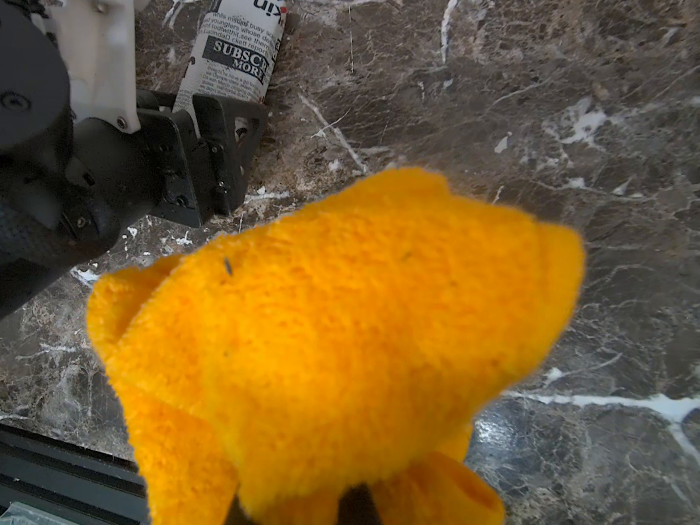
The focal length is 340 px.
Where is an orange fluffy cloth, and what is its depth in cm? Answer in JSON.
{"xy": [309, 353], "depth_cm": 6.3}
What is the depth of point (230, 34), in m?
0.249
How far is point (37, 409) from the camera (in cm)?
34.1
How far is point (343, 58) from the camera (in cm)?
26.0
